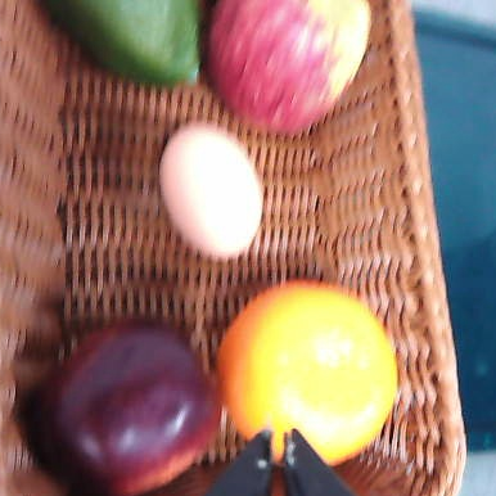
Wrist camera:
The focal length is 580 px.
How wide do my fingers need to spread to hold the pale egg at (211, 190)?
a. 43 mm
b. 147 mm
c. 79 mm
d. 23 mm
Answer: a
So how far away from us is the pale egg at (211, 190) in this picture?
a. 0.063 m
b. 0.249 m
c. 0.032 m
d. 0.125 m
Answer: b
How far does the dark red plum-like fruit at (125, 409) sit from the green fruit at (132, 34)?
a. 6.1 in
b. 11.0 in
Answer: a
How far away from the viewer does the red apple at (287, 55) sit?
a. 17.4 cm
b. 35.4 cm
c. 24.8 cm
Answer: c
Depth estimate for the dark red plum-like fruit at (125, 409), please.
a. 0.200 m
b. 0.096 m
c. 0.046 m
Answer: a
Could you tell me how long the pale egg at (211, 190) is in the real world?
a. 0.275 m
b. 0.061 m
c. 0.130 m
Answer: b
